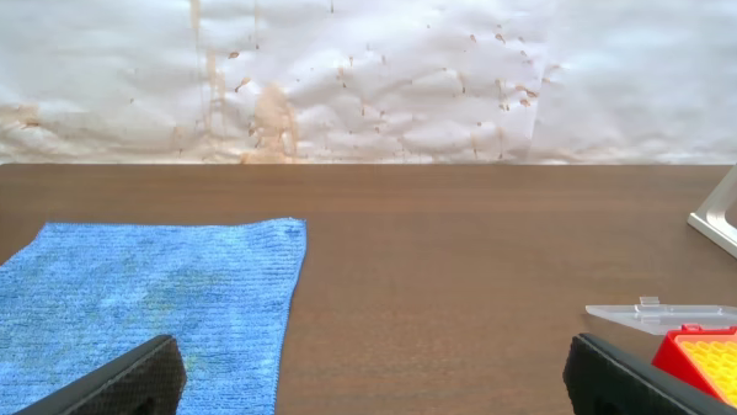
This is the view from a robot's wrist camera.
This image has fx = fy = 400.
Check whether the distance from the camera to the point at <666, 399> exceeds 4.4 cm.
yes

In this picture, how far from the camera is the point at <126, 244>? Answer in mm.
419 mm

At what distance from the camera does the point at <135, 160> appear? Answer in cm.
62.0 cm

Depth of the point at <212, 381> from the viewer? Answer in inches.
10.9 in

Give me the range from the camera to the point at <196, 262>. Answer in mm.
393 mm

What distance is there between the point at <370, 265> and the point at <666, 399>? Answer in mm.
341 mm

